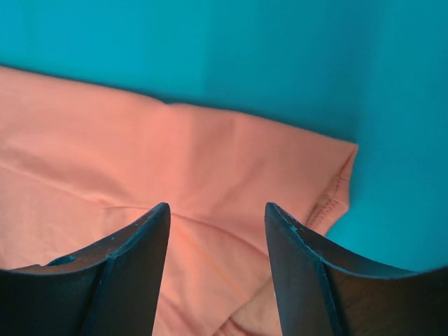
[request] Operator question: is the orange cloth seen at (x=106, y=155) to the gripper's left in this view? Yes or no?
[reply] yes
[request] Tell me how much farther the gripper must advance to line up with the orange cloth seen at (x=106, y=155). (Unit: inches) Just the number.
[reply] 3.6
